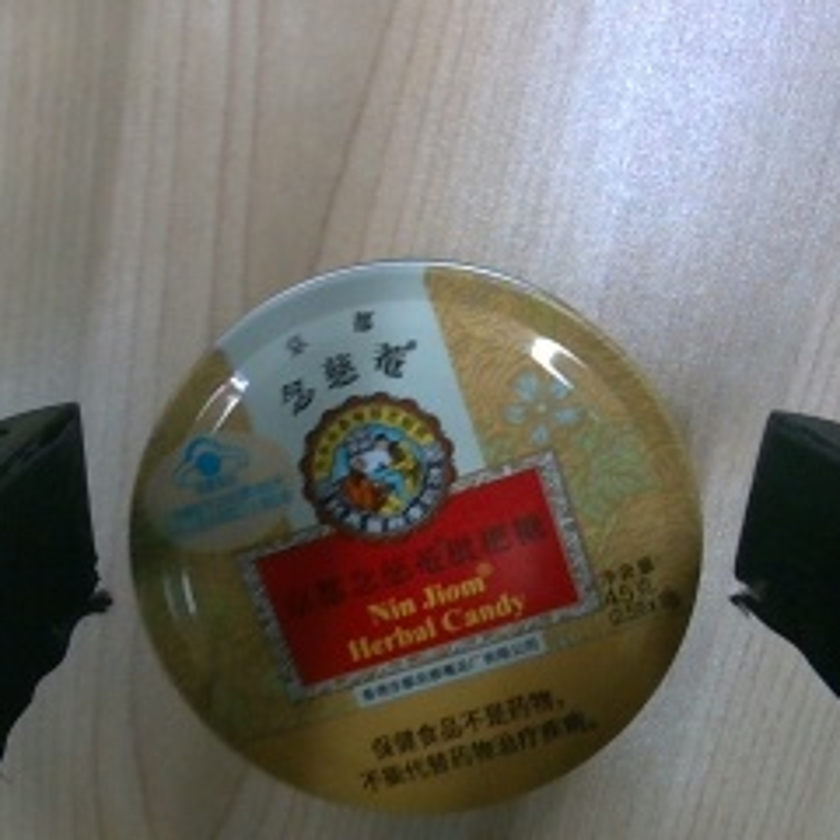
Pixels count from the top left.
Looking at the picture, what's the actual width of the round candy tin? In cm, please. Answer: Approx. 6.7 centimetres
